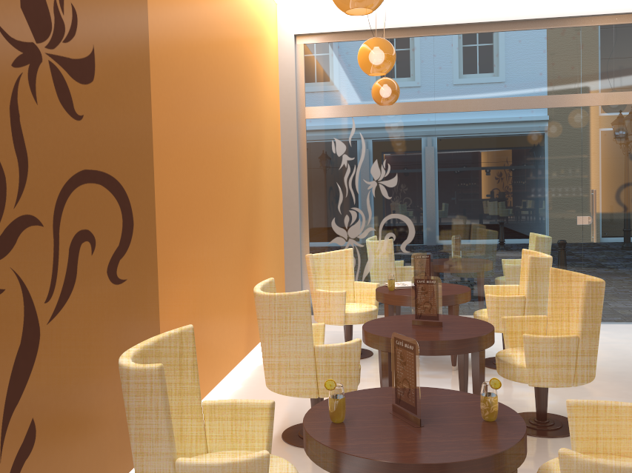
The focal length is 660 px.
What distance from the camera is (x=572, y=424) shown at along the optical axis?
280cm

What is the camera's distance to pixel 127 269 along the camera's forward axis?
3584 millimetres

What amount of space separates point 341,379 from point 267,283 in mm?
857

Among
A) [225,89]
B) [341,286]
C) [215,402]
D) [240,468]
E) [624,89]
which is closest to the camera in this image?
[240,468]

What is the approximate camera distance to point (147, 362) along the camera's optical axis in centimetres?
270

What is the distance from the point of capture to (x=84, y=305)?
123 inches

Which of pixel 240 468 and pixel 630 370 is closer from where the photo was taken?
pixel 240 468

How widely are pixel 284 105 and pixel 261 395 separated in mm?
3882

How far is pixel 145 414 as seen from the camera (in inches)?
90.4

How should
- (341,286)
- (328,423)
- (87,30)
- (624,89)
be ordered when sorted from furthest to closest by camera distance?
1. (624,89)
2. (341,286)
3. (87,30)
4. (328,423)

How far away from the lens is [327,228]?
7.99 m

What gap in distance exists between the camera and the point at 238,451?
290 centimetres

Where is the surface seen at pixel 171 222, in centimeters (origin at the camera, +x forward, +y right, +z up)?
(426, -94, 9)

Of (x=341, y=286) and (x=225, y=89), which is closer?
(x=225, y=89)

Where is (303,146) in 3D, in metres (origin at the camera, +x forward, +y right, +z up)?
(7.95, -0.15, 1.10)

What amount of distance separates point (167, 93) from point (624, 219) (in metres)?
5.59

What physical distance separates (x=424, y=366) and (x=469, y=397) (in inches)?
123

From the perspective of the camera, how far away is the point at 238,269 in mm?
5905

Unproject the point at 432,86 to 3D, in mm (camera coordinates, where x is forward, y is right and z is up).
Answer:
(7699, 1366, 1767)

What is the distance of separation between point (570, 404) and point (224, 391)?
125 inches

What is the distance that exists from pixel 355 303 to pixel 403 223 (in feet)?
5.21

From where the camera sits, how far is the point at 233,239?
5.72m

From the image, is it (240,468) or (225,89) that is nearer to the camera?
(240,468)
